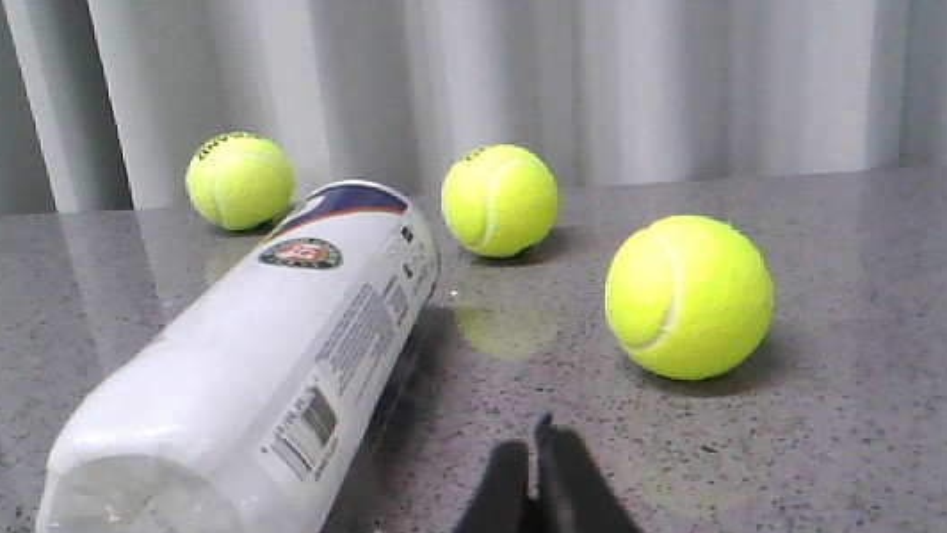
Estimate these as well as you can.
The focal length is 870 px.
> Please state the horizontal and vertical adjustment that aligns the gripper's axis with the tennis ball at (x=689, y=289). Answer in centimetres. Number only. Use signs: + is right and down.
5.9, 5.6
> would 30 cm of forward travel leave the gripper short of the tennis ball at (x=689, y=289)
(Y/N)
N
